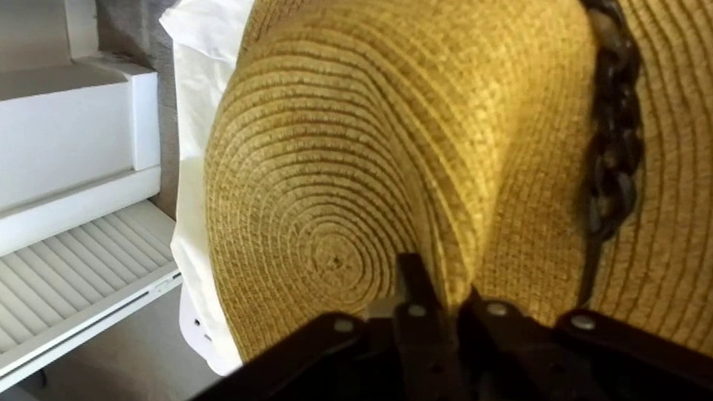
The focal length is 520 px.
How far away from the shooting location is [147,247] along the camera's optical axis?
1.40 m

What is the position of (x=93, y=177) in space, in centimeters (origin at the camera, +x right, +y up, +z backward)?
(-67.2, 5.9, -131.8)

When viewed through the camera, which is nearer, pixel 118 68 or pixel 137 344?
pixel 118 68

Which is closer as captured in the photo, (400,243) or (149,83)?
(400,243)

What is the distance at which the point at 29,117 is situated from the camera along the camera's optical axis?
1.11m

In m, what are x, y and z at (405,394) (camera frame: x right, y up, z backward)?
(0.008, -0.034, -0.090)

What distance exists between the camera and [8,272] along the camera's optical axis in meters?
1.15

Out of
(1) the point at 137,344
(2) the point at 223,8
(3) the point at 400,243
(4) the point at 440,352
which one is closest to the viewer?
(4) the point at 440,352

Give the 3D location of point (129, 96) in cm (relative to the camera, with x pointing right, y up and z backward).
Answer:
(-58.0, 26.5, -132.8)

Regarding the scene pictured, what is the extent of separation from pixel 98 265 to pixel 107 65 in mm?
525

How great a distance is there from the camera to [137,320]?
184.3 cm

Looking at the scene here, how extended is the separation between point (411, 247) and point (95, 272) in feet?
4.25

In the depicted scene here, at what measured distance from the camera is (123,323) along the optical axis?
1.90 m

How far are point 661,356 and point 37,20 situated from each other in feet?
5.01

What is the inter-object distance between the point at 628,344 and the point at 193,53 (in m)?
0.29

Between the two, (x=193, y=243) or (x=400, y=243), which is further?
(x=193, y=243)

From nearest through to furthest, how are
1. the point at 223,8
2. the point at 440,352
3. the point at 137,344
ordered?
1. the point at 440,352
2. the point at 223,8
3. the point at 137,344

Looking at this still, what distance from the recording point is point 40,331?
1086mm

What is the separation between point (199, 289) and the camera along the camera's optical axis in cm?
36.0

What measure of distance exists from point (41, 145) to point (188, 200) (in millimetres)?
1006

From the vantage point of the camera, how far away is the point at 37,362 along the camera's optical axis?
106.9cm

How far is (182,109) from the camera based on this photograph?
13.81 inches

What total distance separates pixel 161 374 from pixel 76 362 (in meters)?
0.61
